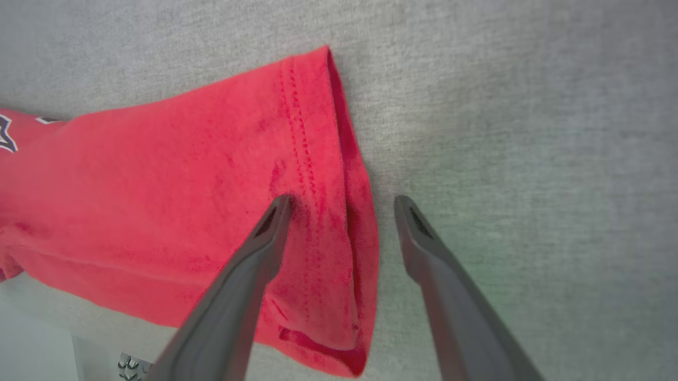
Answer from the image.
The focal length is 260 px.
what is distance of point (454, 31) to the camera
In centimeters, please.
9.5 centimeters.
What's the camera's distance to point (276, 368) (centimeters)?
14.9 centimeters.
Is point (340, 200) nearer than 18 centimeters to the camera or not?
Yes.
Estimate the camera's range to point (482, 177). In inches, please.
3.9 inches.
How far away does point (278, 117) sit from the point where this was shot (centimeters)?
10.4 centimeters.
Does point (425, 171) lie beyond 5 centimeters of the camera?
Yes.
